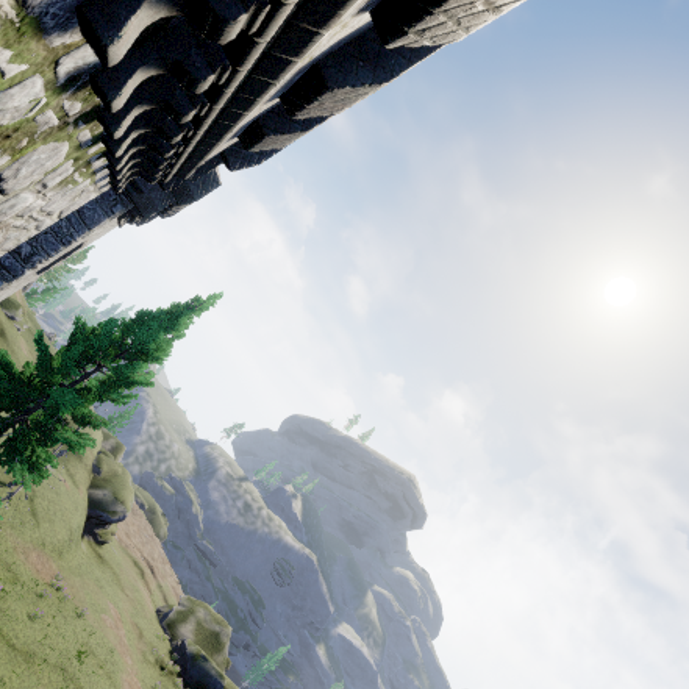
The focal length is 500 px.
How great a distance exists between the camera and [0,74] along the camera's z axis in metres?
2.54

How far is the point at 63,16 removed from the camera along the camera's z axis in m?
2.41

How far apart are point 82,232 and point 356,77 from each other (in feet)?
53.0

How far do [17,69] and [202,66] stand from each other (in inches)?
48.9

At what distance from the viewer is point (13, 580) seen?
25545mm

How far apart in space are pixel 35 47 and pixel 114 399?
16224mm

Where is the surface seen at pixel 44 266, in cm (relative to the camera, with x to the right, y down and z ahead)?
(-1197, -295, 2023)

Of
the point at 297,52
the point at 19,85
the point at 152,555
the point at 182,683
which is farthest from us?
the point at 152,555

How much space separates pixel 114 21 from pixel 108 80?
1.00 m

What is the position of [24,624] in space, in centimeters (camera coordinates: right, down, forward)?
(-1587, 1391, 2304)

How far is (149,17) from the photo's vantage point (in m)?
2.71

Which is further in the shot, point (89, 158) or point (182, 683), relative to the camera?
point (182, 683)

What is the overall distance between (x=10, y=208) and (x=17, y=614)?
26.2m

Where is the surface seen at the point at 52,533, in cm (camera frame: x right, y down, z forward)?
(-2048, 1338, 3337)

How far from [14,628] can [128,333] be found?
54.5 feet

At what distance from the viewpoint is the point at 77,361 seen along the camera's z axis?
1703 centimetres

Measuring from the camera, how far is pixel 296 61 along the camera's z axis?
3.80 metres

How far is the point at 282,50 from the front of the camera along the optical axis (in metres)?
3.64

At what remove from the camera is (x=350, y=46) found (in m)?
5.46

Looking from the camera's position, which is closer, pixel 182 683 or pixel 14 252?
pixel 14 252

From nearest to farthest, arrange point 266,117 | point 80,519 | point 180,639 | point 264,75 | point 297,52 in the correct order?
1. point 297,52
2. point 264,75
3. point 266,117
4. point 80,519
5. point 180,639

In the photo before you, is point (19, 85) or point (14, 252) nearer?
point (19, 85)
